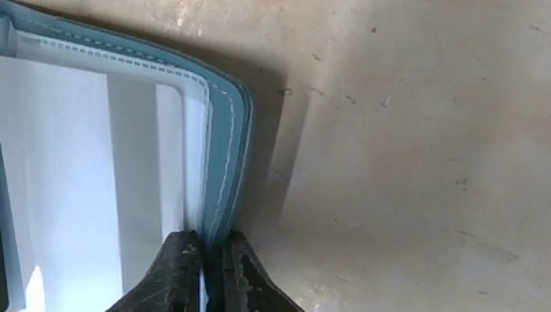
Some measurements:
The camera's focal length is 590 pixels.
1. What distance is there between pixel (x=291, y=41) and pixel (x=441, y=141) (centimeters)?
3.7 centimeters
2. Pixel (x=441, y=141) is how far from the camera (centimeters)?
12.1 centimeters
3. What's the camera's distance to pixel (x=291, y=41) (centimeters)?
12.5 centimeters
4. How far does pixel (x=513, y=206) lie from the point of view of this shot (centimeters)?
12.0 centimeters
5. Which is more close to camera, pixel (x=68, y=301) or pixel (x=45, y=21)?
pixel (x=45, y=21)
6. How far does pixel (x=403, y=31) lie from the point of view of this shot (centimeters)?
11.6 centimeters
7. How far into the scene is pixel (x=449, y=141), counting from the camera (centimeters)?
12.0 centimeters
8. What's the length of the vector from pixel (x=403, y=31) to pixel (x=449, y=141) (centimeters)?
2.4 centimeters
